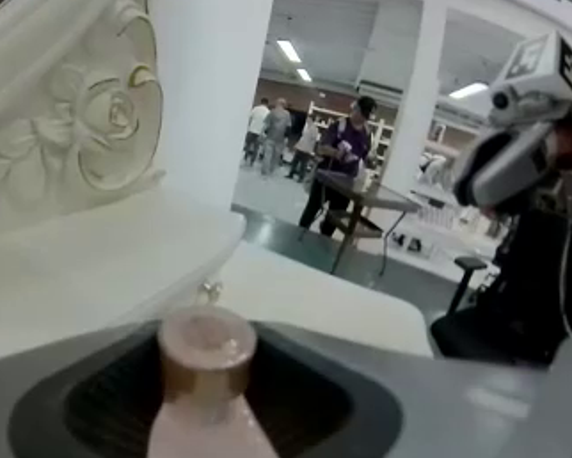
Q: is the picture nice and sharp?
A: no, it's rather blurry and soft, especially in the background.
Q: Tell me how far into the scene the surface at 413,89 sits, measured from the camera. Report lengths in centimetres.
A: 217.6
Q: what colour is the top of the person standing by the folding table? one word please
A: purple
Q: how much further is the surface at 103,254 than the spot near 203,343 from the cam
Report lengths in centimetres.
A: 8.5
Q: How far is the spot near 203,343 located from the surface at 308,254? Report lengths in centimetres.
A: 242.6
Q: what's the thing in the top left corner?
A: it's a cream-coloured piece with carved, scrolling floral decoration.
